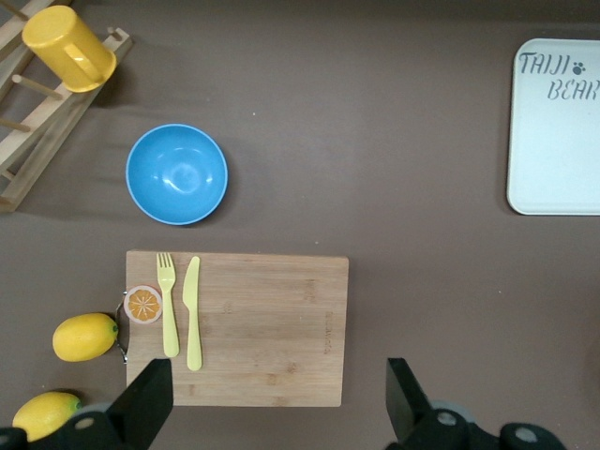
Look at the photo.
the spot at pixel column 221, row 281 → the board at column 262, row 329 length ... 9.5cm
